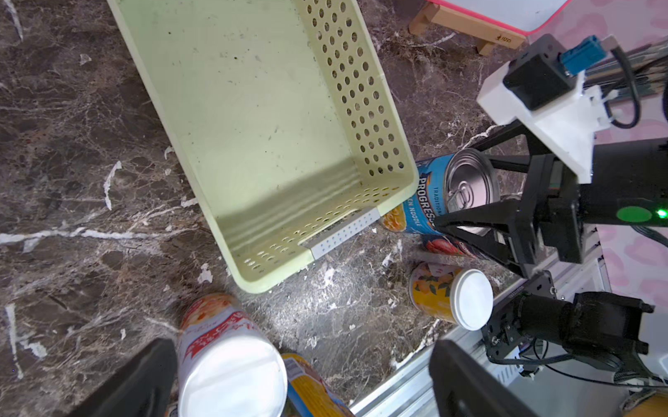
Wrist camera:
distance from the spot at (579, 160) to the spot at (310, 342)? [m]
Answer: Roughly 0.286 meters.
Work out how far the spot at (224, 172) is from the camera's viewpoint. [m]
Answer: Around 0.278 meters.
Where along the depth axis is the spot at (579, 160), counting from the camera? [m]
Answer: Approximately 0.213 meters.
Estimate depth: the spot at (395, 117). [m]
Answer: That's 0.289 meters.
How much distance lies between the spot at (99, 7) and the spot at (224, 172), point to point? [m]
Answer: That's roughly 0.180 meters.
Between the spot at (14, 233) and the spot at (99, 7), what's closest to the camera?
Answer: That would be the spot at (14, 233).
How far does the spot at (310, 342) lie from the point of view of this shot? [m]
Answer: The camera is 0.324 meters from the spot at (310, 342).
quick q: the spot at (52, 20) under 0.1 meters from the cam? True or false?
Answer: False
